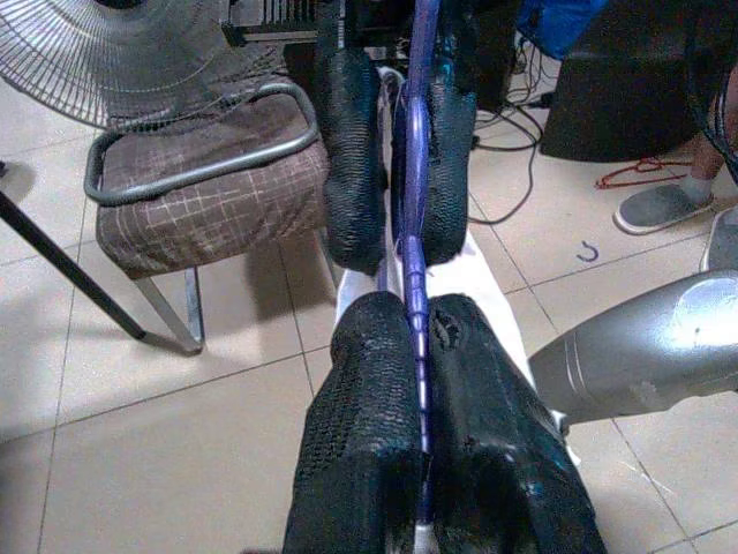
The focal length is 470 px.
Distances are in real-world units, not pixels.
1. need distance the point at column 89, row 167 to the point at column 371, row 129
The distance is about 93.4 cm.
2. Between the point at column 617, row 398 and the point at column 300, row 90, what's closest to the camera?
The point at column 617, row 398, by the look of it.
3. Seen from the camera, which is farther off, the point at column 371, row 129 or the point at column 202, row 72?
The farther one is the point at column 202, row 72.
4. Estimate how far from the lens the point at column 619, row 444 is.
About 94.2 cm.
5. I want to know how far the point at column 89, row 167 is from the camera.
About 86.6 cm.
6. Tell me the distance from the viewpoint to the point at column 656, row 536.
84.9 cm or so.
